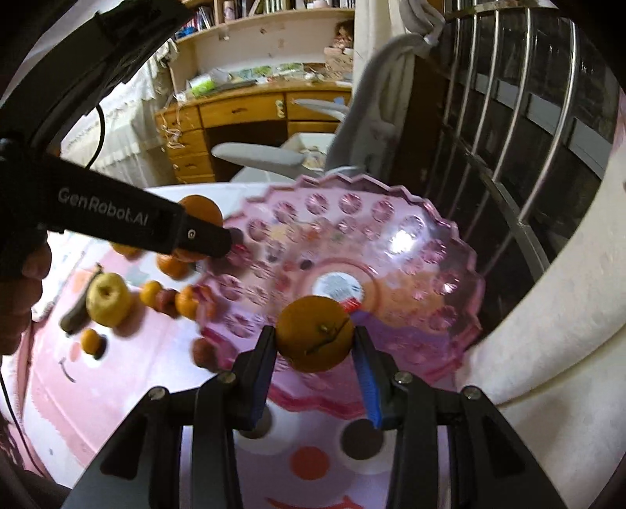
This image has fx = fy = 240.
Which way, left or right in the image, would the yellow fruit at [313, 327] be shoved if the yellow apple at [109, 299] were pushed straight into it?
right

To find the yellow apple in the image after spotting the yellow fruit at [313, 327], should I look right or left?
left

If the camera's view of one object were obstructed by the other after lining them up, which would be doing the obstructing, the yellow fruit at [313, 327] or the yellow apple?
the yellow fruit

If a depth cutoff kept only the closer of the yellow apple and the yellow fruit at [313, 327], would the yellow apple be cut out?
yes

